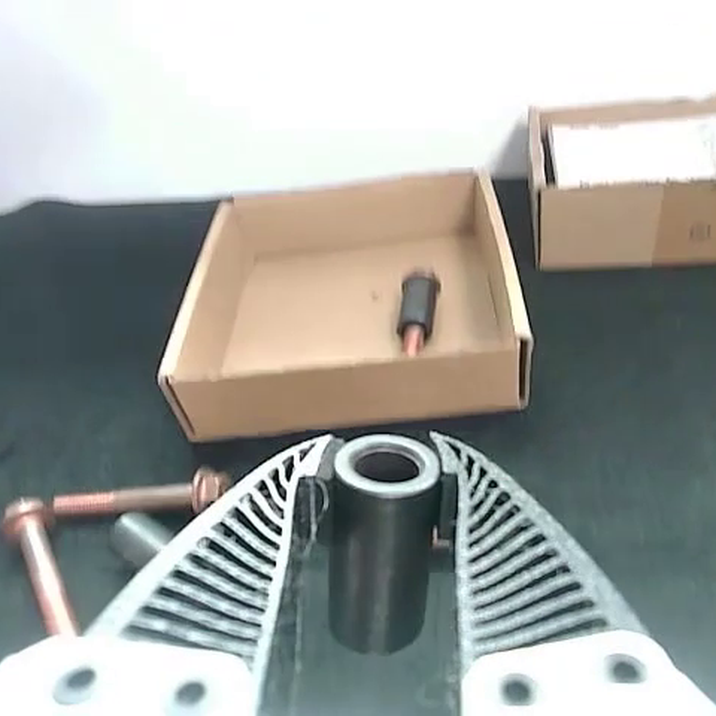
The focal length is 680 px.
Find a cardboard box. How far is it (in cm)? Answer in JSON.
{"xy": [284, 342], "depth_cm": 35.6}
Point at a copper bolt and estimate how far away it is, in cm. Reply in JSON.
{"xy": [24, 521], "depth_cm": 27.5}
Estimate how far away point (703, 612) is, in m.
0.226
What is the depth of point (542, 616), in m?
0.089
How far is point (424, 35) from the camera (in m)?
0.410
